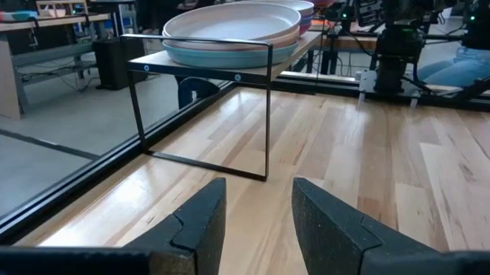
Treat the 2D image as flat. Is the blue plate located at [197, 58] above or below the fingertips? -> Above
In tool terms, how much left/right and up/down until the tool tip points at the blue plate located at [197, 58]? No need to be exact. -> Left by 2 in, up by 1 in
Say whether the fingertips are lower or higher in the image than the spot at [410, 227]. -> Higher
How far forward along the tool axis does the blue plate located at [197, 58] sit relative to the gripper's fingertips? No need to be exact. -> 10 in
